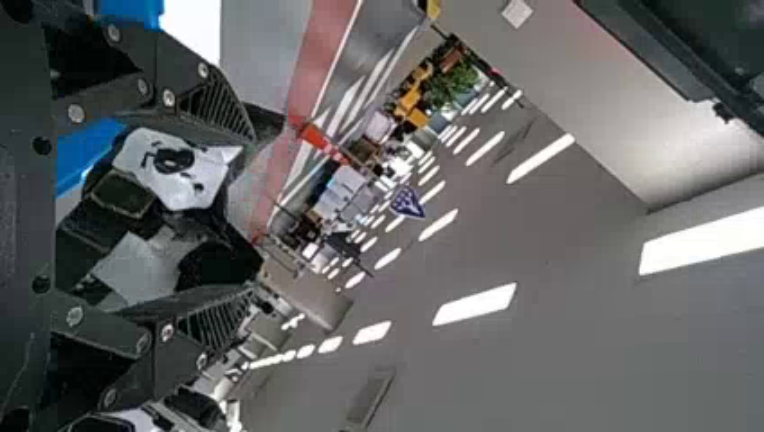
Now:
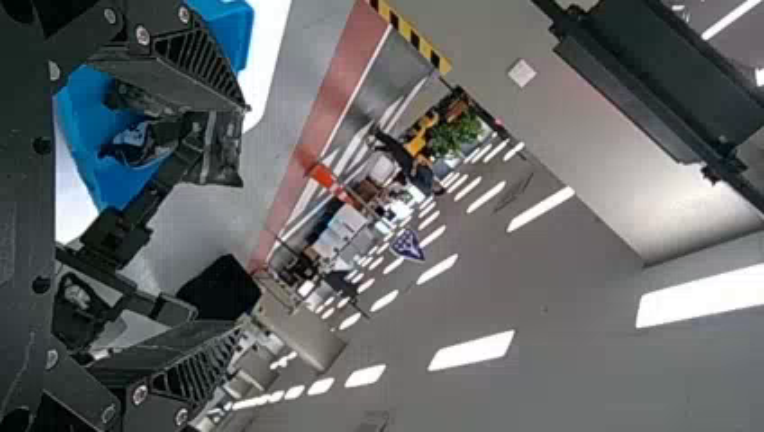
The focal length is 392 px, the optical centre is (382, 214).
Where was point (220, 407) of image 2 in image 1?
[237, 367]
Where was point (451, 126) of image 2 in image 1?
[446, 77]
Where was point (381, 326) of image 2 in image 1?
[385, 284]
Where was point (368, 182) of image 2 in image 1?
[365, 140]
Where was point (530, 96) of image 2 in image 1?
[526, 36]
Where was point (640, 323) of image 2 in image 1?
[643, 270]
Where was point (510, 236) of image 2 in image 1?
[511, 188]
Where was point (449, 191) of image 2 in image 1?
[448, 145]
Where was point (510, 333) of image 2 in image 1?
[512, 286]
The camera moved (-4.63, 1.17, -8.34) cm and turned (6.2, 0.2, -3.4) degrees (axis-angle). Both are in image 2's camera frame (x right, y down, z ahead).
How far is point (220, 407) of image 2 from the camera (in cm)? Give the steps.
Same point in image 1: (237, 367)
Lens distortion: small
Corrected for the turn = (237, 367) rotated by (-6.2, -0.2, 3.4) degrees = (218, 409)
Shift in x = 218 - 220 = -2 px, too small to triangulate
Estimated depth ≈ 922.6 cm
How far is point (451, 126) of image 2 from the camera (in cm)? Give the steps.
Same point in image 1: (446, 77)
Lens distortion: small
Corrected for the turn = (446, 77) rotated by (-6.2, -0.2, 3.4) degrees = (449, 127)
Shift in x = 449 - 451 = -2 px, too small to triangulate
Estimated depth ≈ 1051.5 cm
